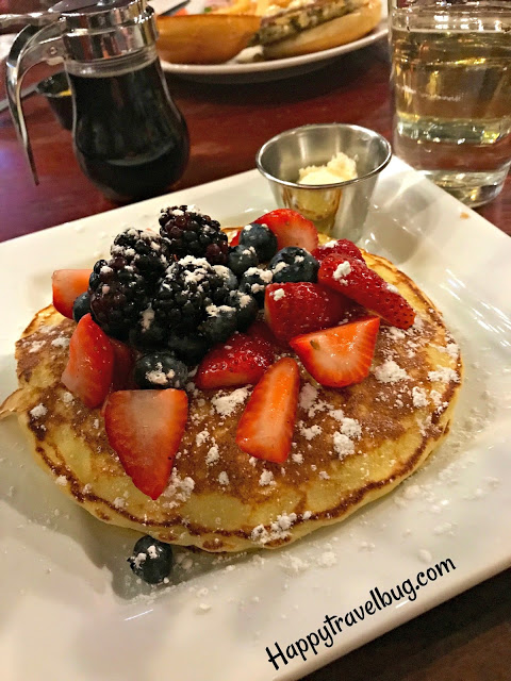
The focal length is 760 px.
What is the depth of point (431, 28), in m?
0.337
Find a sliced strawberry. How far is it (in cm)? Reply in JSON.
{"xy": [146, 433], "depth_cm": 24.5}
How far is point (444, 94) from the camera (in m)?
0.346
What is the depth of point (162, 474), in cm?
24.3
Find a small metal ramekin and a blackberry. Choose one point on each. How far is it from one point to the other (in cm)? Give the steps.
Small metal ramekin: pixel (318, 151), depth ≈ 36.8 cm
Blackberry: pixel (117, 296), depth ≈ 25.0 cm
Difference across the image ≈ 10.8 cm
Depth difference = 36.8 − 25.0 = 11.8 cm
Distance = √(difference across the image² + depth difference²) = √(10.8² + 11.8²) = 16.0 cm
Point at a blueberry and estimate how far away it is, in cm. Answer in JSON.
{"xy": [160, 371], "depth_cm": 25.0}
